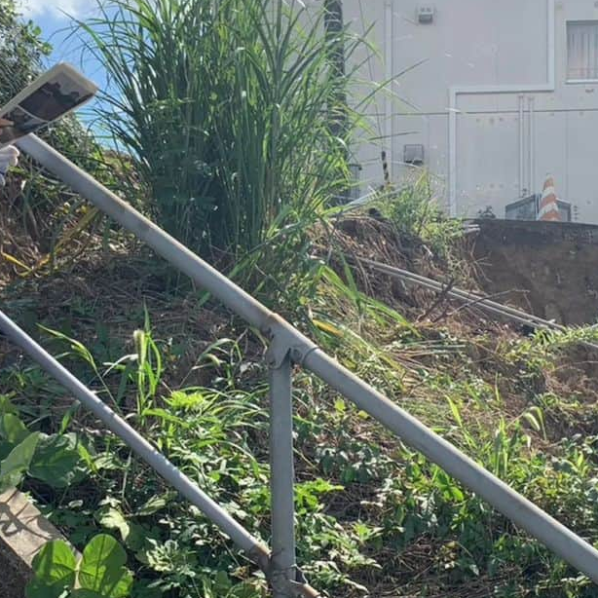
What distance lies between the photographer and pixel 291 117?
399cm

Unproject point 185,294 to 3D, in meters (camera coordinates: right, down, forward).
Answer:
(-0.44, -0.02, 3.94)

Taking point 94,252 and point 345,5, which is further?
point 345,5

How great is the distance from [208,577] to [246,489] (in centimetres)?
37

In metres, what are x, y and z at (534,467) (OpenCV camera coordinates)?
(0.80, 0.58, 3.35)

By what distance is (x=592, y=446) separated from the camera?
4589mm

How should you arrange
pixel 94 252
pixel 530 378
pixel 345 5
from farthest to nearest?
pixel 345 5, pixel 530 378, pixel 94 252

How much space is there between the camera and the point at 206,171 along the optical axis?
393 centimetres

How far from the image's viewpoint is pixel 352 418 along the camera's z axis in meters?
3.56

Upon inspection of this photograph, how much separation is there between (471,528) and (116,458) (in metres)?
1.10

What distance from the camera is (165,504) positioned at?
8.89 ft

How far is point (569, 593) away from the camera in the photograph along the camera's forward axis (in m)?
2.82

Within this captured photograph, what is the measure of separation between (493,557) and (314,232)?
181 cm

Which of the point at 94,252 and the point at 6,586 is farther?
the point at 94,252

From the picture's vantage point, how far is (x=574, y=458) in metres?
3.58

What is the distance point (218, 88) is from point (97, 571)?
7.06 feet

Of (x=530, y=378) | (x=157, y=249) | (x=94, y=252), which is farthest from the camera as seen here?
(x=530, y=378)

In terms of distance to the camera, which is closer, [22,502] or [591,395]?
[22,502]

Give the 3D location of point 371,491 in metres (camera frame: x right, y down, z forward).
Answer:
(0.24, 0.63, 3.23)

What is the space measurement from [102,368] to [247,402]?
1.61 ft

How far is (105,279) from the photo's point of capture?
4043 mm

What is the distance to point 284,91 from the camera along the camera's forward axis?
3.97m

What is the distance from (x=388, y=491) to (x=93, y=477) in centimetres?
93
